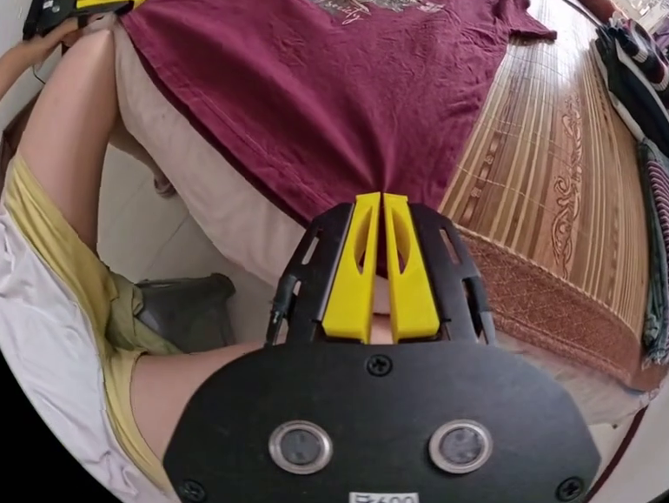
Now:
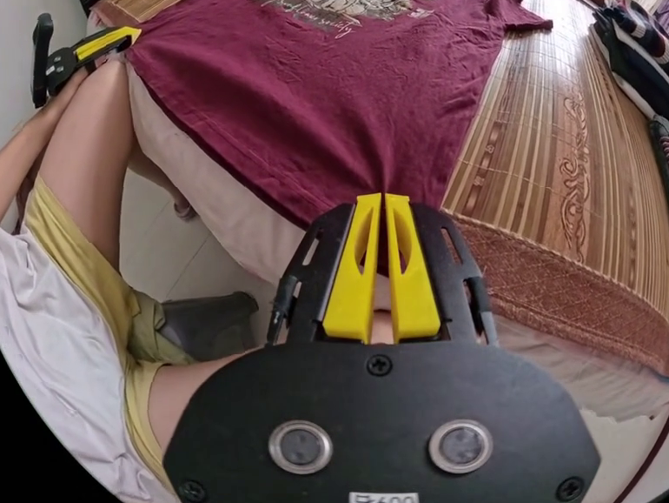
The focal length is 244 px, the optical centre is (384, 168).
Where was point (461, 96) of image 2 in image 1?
[465, 100]
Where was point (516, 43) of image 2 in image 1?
[520, 51]
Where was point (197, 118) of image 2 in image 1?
[192, 94]
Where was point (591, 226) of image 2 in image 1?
[577, 245]
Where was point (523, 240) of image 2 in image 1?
[515, 255]
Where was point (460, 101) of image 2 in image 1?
[463, 105]
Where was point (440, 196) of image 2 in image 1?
[439, 200]
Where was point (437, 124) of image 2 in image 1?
[440, 127]
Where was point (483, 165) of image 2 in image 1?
[481, 176]
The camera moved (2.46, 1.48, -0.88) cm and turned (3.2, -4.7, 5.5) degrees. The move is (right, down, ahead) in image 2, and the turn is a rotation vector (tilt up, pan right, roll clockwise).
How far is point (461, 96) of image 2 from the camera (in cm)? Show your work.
Same point in image 1: (465, 100)
Lens distortion: small
With the camera's turn undone = (465, 100) rotated by (-3.2, 4.7, -5.5) degrees = (480, 104)
Disparity in x = 480 - 461 = 19 px
Pixels from centre = 480 - 384 = 96 px
Depth = (focal length * move right - pixels from centre * move ahead) / disparity = (244 * 2.46 - 96 * (-0.88)) / 19 = (600.24 - (-84.48)) / 19 = 684.72 / 19 = 36.0 cm
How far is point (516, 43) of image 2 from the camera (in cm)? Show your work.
Same point in image 1: (520, 51)
Lens distortion: too large to triangulate
Depth ~ 48.3 cm
